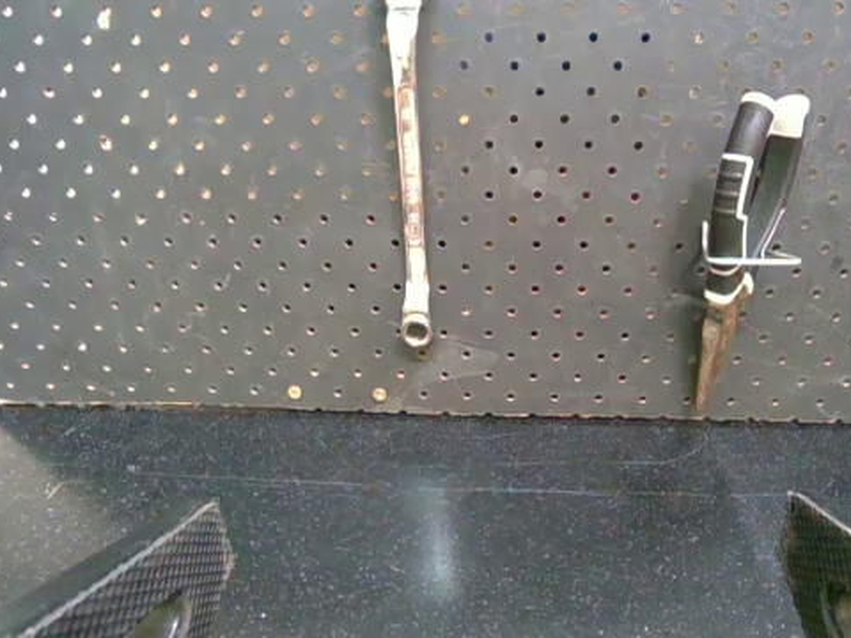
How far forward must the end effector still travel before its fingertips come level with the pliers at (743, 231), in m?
That'd be 0.205 m.

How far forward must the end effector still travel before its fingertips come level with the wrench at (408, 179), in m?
That'd be 0.230 m.

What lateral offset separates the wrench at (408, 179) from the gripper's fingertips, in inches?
About 2.3 in to the left, I think.

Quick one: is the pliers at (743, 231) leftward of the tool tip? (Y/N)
N.

